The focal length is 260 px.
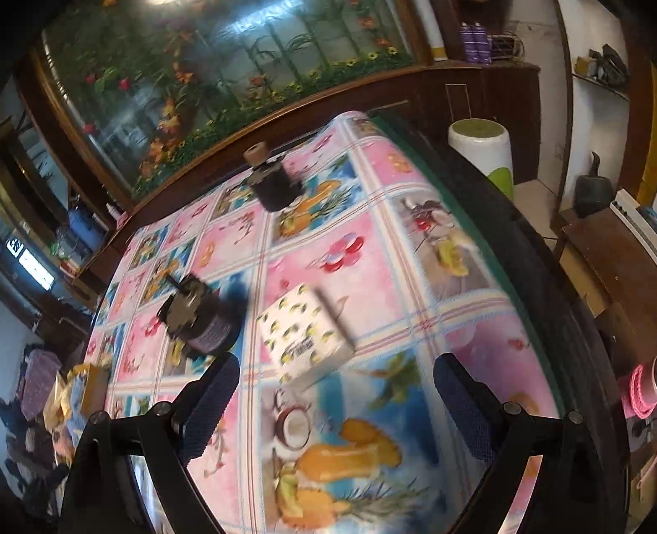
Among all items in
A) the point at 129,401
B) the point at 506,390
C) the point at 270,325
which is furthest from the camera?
the point at 129,401

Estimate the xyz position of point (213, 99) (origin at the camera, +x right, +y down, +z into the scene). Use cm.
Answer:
(-56.5, -83.0, 98.6)

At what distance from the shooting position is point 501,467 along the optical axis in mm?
38

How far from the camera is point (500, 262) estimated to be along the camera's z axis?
0.17 metres

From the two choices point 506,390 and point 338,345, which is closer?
point 506,390

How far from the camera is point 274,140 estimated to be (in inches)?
43.54

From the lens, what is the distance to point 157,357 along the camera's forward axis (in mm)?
265

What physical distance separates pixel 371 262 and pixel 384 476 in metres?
0.16

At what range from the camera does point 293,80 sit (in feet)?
3.21

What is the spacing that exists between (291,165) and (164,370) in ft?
1.30

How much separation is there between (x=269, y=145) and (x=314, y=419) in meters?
1.21

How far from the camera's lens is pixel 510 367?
116 millimetres

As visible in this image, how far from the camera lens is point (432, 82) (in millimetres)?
910

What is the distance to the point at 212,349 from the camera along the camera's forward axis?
0.22 m

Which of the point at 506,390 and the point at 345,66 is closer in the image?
the point at 506,390

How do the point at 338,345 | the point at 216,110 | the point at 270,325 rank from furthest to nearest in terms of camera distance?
the point at 216,110 → the point at 270,325 → the point at 338,345

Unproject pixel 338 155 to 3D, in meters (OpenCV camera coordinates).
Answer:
(0.015, -0.166, 0.361)

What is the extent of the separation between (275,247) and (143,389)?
258 mm

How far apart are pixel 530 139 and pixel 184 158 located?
6.095 ft

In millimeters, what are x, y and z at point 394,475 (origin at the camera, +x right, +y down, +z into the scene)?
(39, 122, 112)

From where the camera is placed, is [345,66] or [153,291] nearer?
[153,291]

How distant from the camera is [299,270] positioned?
10.30 inches

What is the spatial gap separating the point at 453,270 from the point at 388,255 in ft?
0.19
